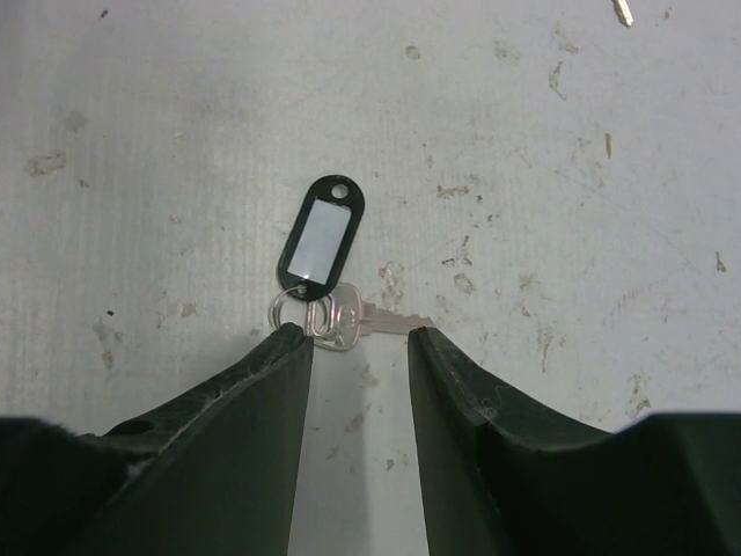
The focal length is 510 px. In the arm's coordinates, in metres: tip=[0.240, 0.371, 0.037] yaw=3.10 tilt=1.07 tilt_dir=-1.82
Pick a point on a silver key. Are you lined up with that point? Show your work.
Silver key: pixel (356, 319)
Going straight down, the gripper lands at: (323, 342)
Offset right in the picture ~ 0.012 m
Offset up in the picture ~ 0.008 m
Picture right, in the arm's axes = (cos(yaw), sin(yaw)) = (cos(3.10), sin(3.10)) = (-0.999, 0.042)
Picture up, in the arm's axes = (-sin(yaw), cos(yaw)) = (-0.042, -0.999)
Move = offset right * picture right + offset up * picture up = 0.012 * (-0.999, 0.042) + 0.008 * (-0.042, -0.999) = (-0.012, -0.007) m
Target = tip + move = (0.240, 0.371) + (-0.012, -0.007) = (0.228, 0.364) m
Distance to move = sqrt((-0.012)**2 + (-0.007)**2) = 0.014 m
Lined up (within 0.02 m)? 0.014 < 0.02, so yes
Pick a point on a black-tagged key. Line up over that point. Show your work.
Black-tagged key: pixel (325, 226)
Going straight down, the gripper lands at: (323, 342)
Offset right in the picture ~ -0.001 m
Offset up in the picture ~ 0.042 m
Picture right, in the arm's axes = (cos(yaw), sin(yaw)) = (cos(3.10), sin(3.10)) = (-0.999, 0.042)
Picture up, in the arm's axes = (-sin(yaw), cos(yaw)) = (-0.042, -0.999)
Move = offset right * picture right + offset up * picture up = -0.001 * (-0.999, 0.042) + 0.042 * (-0.042, -0.999) = (-0.001, -0.042) m
Target = tip + move = (0.240, 0.371) + (-0.001, -0.042) = (0.239, 0.329) m
Distance to move = sqrt((-0.001)**2 + (-0.042)**2) = 0.042 m
Lined up before moving (within 0.02 m)? 0.042 >= 0.02, so no
